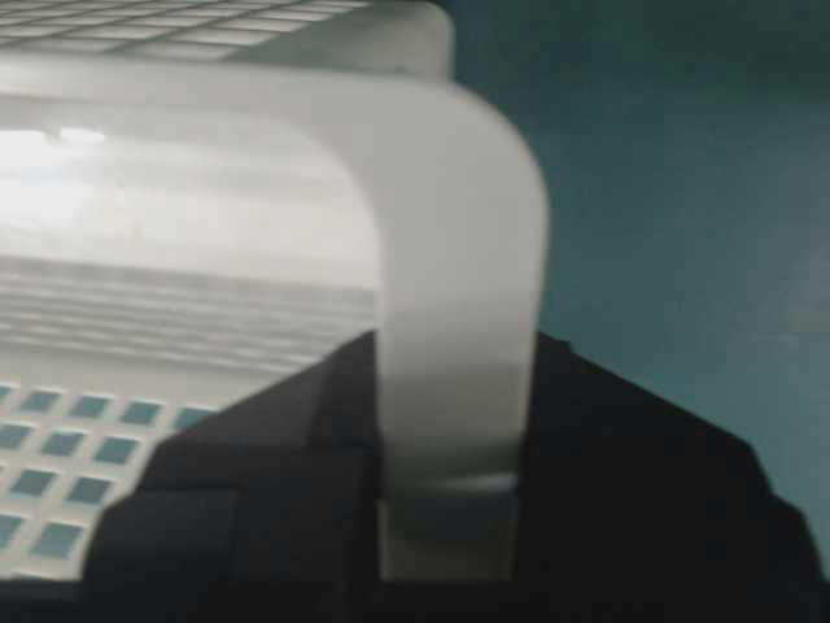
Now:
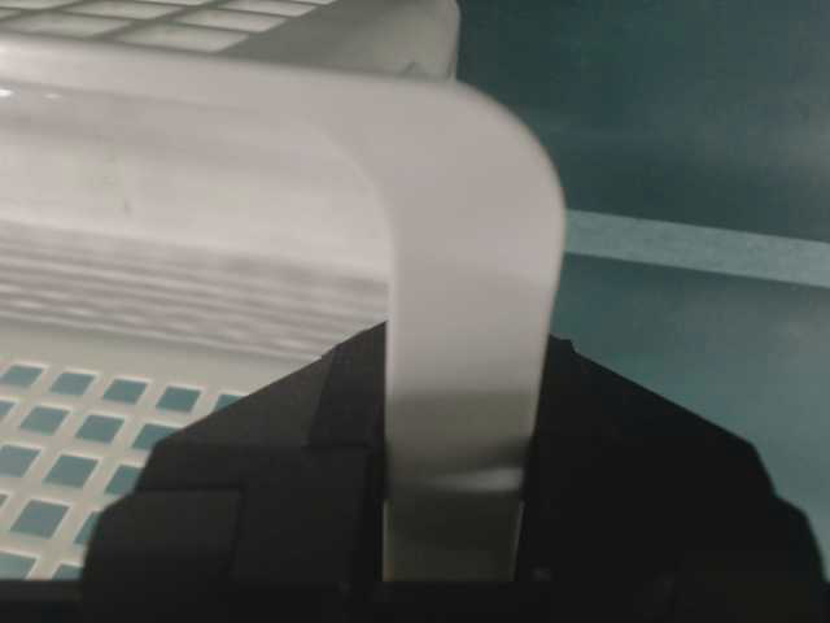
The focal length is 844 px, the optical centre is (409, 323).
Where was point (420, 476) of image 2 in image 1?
moved
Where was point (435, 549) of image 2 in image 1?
moved
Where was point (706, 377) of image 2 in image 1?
out of view
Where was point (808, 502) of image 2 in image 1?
out of view
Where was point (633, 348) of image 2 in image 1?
out of view
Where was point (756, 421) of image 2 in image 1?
out of view
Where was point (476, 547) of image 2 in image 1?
moved
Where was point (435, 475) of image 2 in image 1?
moved
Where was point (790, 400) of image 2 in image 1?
out of view
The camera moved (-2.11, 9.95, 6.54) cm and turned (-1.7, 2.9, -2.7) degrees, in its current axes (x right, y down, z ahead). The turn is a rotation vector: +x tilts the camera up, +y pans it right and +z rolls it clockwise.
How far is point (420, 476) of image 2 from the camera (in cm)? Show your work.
In image 1: it moved, so can't triangulate
Depth by eye ~ 11.1 cm
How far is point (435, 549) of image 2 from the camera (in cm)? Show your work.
In image 1: it moved, so can't triangulate
Depth by eye ~ 11.7 cm
